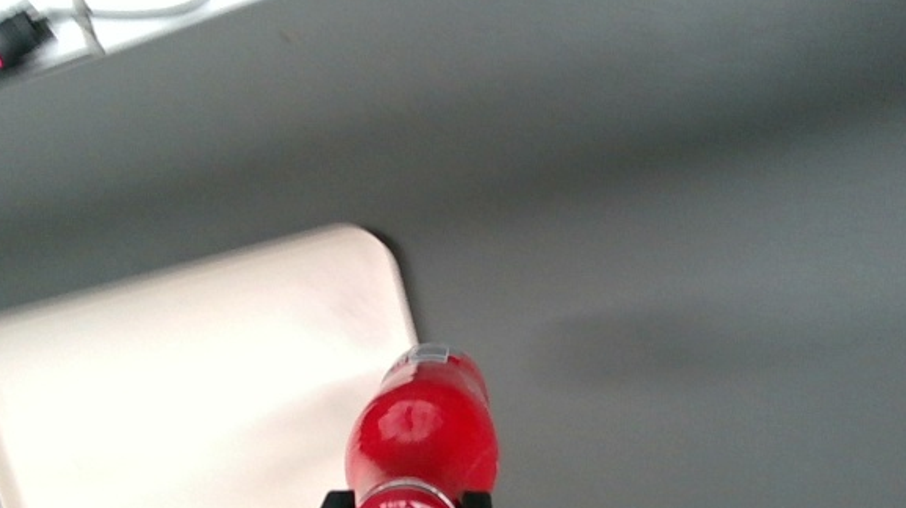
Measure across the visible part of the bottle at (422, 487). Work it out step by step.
Real size ≈ 4.2 cm
Endpoints: (349, 484), (490, 490)
Size in pixels = √((490 − 349)² + (490 − 484)²) = 141 px
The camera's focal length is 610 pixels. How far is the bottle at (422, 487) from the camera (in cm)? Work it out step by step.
Depth = focal length × real size ÷ size in pixels = 610 × 4.2 ÷ 141 = 18.2 cm
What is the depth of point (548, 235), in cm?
43.2
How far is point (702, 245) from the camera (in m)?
0.423
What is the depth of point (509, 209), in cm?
43.3
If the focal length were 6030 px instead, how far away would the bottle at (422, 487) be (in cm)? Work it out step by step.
Depth = focal length × real size ÷ size in pixels = 6030 × 4.2 ÷ 141 = 179.6 cm
